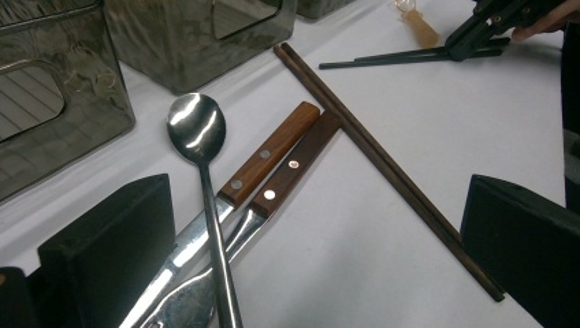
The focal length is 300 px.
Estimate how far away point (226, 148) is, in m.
0.191
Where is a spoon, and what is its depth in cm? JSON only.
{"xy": [196, 119], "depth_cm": 18.7}
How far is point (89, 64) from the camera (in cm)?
14.7
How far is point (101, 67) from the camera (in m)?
0.153
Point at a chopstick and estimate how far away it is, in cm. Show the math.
Position in the image: (367, 144)
Edges: (279, 45), (503, 297)
Size in pixels = √((503 − 279)² + (297 − 45)²) = 337 px
Real size ≈ 24.7 cm
Depth = focal length × real size ÷ size in pixels = 300 × 24.7 ÷ 337 = 22.0 cm
